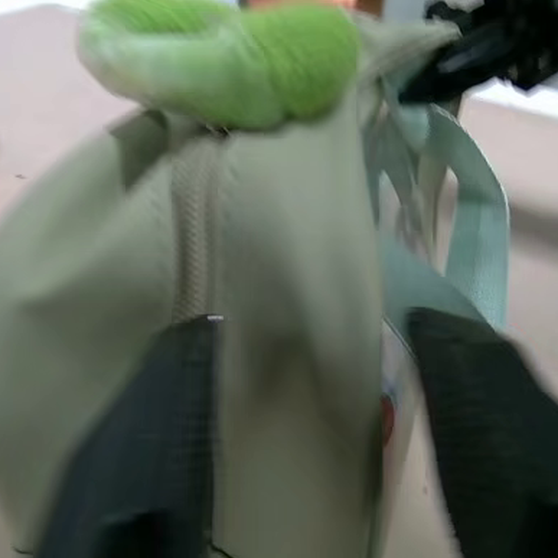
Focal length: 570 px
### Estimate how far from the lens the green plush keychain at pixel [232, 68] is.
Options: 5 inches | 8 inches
5 inches

